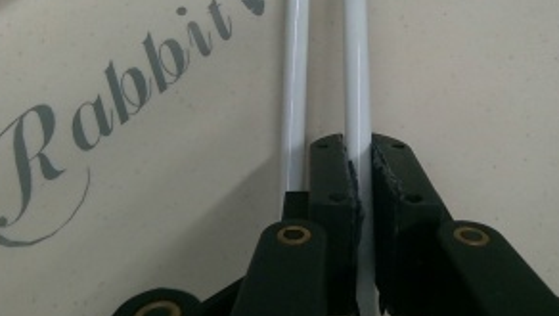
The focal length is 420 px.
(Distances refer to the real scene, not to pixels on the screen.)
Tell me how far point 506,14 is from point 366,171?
0.083m

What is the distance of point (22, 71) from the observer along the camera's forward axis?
5.09 inches

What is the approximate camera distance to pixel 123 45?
130 millimetres

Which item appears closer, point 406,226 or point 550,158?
point 406,226

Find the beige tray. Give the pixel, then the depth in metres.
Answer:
(527, 58), 0.125 metres

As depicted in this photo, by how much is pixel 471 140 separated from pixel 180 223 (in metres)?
0.088

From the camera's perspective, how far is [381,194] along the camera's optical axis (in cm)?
8.3

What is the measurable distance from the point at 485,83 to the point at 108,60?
0.379 ft

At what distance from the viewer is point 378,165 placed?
0.087 m

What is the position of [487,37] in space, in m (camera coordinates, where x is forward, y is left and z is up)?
(0.127, -0.067, 0.039)

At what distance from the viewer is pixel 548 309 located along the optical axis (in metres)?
0.051

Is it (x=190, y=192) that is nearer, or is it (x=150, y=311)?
(x=150, y=311)

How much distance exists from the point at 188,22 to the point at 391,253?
9.5 cm

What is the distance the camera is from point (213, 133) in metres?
0.123

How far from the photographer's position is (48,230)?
119 mm

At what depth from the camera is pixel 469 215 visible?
11.5cm

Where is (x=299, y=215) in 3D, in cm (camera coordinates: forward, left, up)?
(8.4, -0.4, -1.1)
